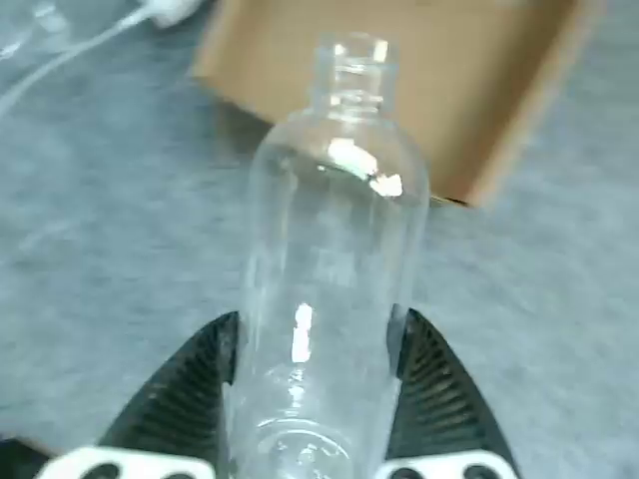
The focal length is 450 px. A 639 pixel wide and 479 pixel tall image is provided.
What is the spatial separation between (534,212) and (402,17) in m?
0.13

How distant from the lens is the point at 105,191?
248 millimetres

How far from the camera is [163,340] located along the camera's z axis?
0.26 meters

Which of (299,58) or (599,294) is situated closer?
(299,58)

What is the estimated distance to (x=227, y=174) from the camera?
0.815 ft

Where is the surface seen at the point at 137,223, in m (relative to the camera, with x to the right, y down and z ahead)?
(-0.108, -0.009, 0.251)

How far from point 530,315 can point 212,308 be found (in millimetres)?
186

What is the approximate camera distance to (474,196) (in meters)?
0.23

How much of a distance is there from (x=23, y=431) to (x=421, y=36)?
0.32m

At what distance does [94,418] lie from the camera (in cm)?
26.5

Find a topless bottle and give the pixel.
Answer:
(340, 230)

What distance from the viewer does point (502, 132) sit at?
0.811ft

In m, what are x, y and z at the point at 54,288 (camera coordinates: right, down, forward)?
(-0.156, 0.028, 0.254)

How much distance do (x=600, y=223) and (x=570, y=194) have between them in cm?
2.5

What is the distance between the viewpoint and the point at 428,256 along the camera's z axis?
0.26m

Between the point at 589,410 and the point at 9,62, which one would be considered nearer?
the point at 9,62

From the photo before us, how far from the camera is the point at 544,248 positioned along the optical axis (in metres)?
0.26

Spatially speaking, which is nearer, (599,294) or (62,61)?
(62,61)
